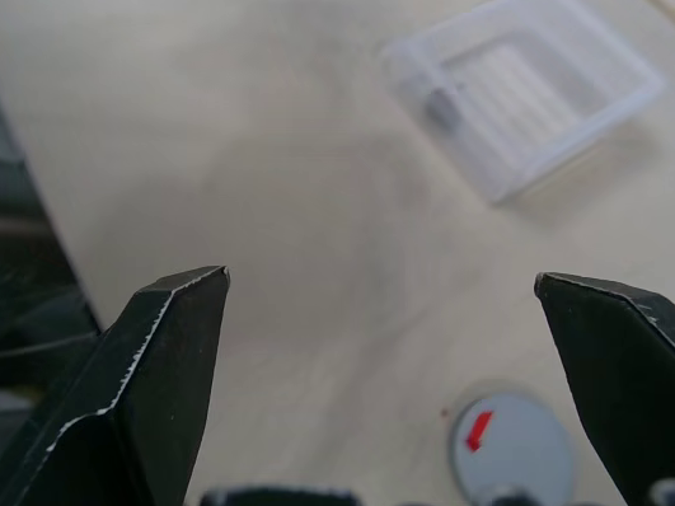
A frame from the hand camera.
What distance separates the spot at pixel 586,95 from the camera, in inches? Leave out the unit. 11.1
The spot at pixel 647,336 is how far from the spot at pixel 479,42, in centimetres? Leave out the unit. 26.6
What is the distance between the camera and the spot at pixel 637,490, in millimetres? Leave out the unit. 74
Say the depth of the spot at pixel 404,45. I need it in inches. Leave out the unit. 11.4
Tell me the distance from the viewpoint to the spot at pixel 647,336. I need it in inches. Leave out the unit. 2.7
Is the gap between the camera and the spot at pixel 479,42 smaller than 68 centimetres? Yep
